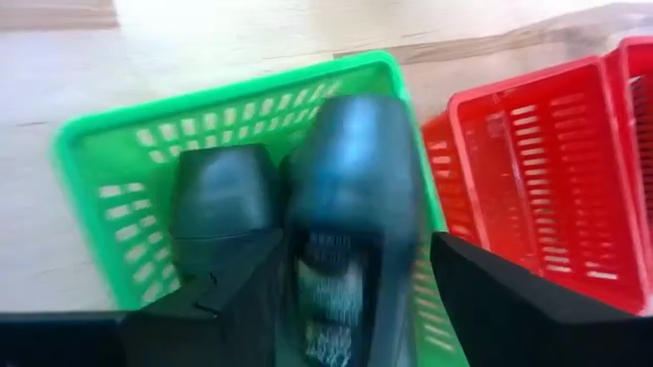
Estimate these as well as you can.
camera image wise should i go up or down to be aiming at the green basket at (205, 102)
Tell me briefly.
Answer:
Should be up.
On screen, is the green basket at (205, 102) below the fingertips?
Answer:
No.
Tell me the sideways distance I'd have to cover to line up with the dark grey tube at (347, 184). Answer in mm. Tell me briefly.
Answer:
My estimate is 5 millimetres to the left.
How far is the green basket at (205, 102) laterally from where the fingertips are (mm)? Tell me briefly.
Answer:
Probably 48 millimetres to the left.
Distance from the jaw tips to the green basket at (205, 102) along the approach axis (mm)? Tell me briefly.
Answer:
8 millimetres from the fingertips.
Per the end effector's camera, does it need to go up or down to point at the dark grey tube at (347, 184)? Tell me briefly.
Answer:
Head up to aim at the dark grey tube at (347, 184).
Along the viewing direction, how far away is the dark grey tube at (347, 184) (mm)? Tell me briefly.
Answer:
Depth: 97 millimetres.
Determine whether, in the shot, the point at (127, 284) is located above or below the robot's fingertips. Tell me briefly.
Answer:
In the shot, the point at (127, 284) is below the robot's fingertips.
